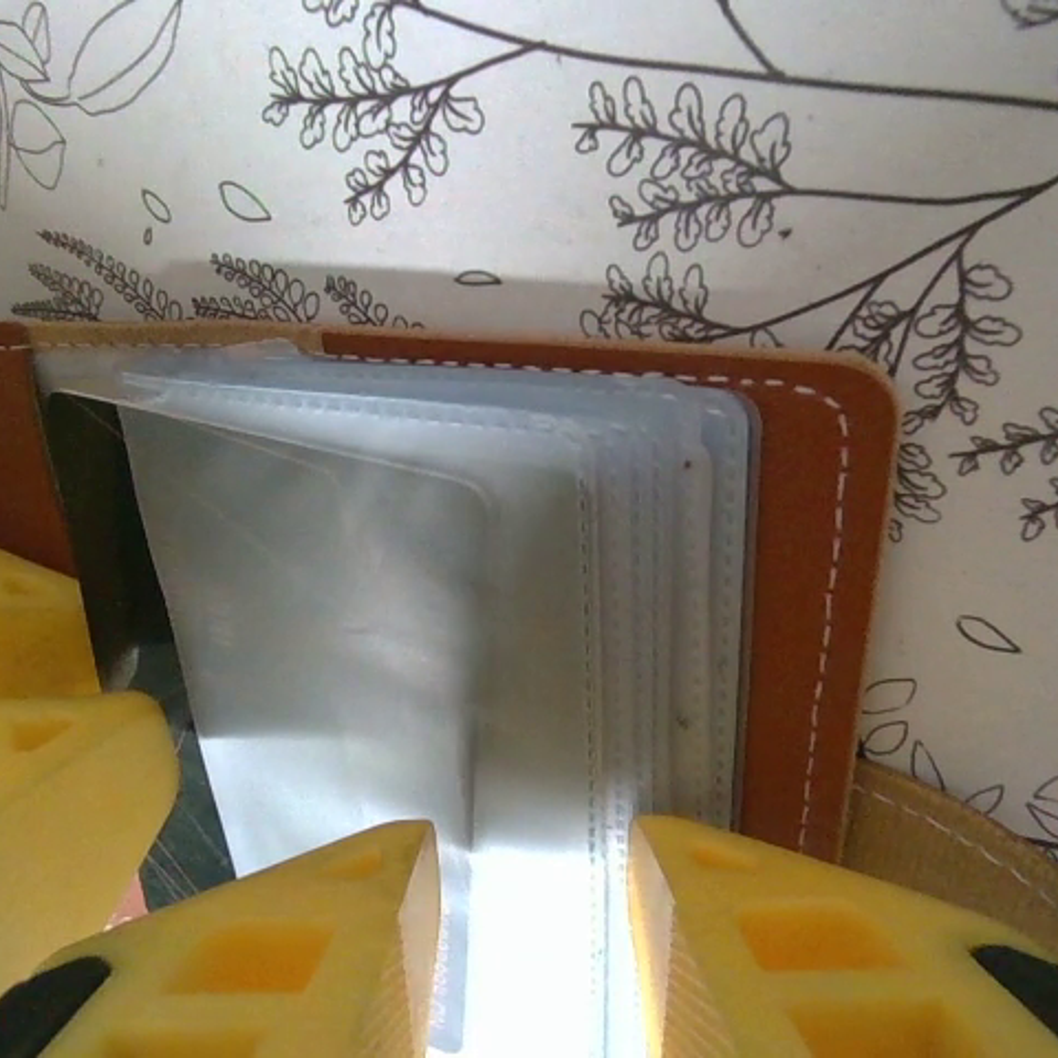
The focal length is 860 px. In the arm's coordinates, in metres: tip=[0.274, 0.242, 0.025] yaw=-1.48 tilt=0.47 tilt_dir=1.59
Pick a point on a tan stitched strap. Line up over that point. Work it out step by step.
Tan stitched strap: pixel (918, 838)
Where the gripper would land: (556, 823)
Error right in the image: about 0.037 m
Error up in the image: about 0.007 m
Image right, in the arm's axes = (cos(yaw), sin(yaw)) = (cos(-1.48), sin(-1.48)) = (0.091, -0.996)
Image up, in the arm's axes = (-sin(yaw), cos(yaw)) = (0.996, 0.091)
Move = error right * image right + error up * image up = 0.037 * (0.091, -0.996) + 0.007 * (0.996, 0.091) = (0.010, -0.036) m
Goal = tip + move = (0.274, 0.242) + (0.010, -0.036) = (0.284, 0.206) m
Distance to move = sqrt(0.010^2 + (-0.036)^2) = 0.037 m
Lined up before moving (within 0.02 m)? 0.037 >= 0.02, so no
